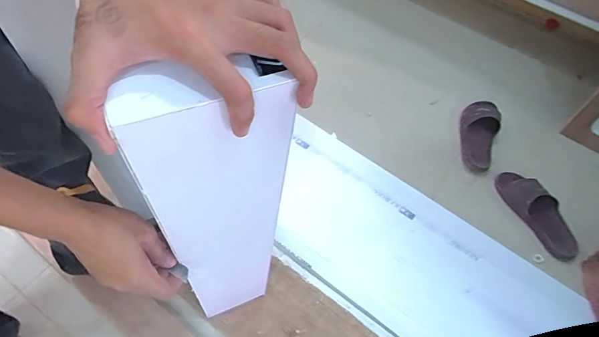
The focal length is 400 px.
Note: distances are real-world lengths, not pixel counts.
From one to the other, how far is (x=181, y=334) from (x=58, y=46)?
1.836ft

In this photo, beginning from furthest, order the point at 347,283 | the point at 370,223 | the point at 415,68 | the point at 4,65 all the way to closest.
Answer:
the point at 415,68 > the point at 370,223 > the point at 347,283 > the point at 4,65

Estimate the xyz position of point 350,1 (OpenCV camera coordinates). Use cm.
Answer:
(19.7, -64.6, 152.5)

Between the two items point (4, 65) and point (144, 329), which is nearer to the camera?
point (4, 65)

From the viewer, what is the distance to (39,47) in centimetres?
44.2

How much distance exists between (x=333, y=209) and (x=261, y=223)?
517 mm

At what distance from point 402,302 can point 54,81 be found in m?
0.750

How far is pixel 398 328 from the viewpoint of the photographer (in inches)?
32.05

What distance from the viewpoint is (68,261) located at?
30.26 inches

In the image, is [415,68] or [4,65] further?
[415,68]

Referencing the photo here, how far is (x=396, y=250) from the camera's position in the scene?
914mm

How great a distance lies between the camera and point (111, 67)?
0.230m

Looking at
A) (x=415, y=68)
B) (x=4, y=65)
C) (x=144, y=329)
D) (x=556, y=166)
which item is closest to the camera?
(x=4, y=65)

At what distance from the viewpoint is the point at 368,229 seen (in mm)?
943

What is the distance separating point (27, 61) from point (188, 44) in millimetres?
346

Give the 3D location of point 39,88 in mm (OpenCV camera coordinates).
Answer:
(-314, -97, 478)

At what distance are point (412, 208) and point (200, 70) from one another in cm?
81.5

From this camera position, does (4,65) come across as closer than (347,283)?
Yes

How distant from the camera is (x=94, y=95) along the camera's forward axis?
0.735ft

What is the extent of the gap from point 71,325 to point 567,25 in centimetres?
151.5

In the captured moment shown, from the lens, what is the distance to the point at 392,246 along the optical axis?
0.919 m

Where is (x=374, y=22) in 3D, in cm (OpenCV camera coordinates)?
(28.2, -54.8, 148.4)

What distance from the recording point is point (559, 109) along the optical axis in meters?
1.118
